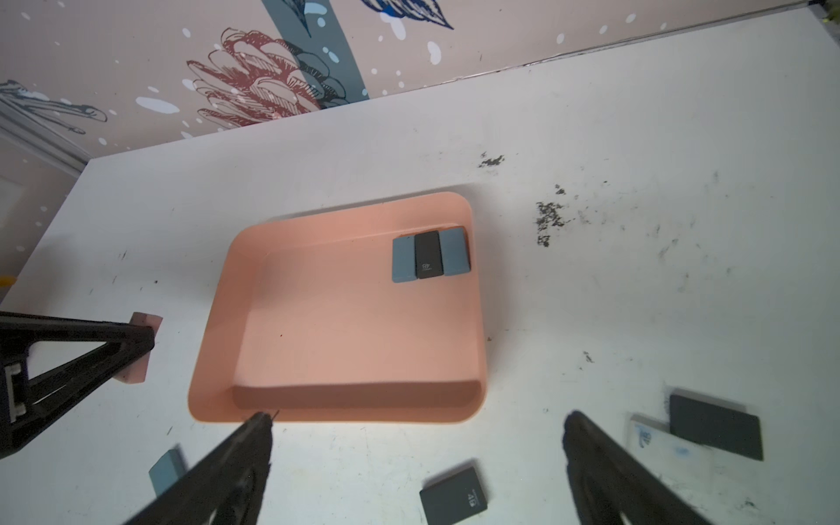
Find the left/right offset of the blue eraser at [167, 471] relative to the tips of the gripper. Use cm. Format: JSON Use signs: + is right.
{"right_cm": -23.7}
Do you know how far the fingertips are from the blue-grey block at [453, 237]? Use cm. Format: JSON
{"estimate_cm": 21.7}
How much do the fingers need to go left or right to get in line with the dark eraser at [713, 425]? Use cm. Format: JSON Count right as positive.
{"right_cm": 19.6}
Relative to the gripper, how far over to the left or right is the salmon-pink storage box at [328, 343]? Use cm. Format: JSON Count right as positive.
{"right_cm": -9.2}
How far forward is the salmon-pink storage box at [328, 343], measured from the fingertips along where the gripper points? Use cm. Format: JSON
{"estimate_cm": 16.7}
